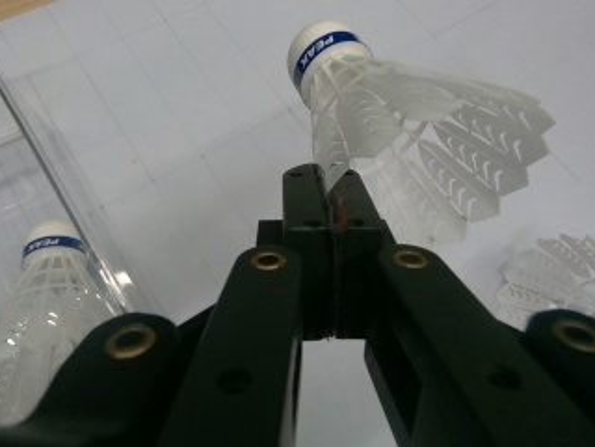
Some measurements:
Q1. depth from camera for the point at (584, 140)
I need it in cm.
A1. 25.3 cm

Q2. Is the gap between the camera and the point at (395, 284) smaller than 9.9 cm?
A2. Yes

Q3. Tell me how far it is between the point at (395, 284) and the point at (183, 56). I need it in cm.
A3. 23.0 cm

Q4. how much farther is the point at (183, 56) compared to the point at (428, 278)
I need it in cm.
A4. 17.6 cm

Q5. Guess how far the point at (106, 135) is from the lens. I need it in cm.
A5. 22.5 cm

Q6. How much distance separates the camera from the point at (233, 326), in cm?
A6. 6.2 cm

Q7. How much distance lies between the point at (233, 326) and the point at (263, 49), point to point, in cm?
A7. 23.4 cm

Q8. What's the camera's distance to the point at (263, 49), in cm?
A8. 25.8 cm

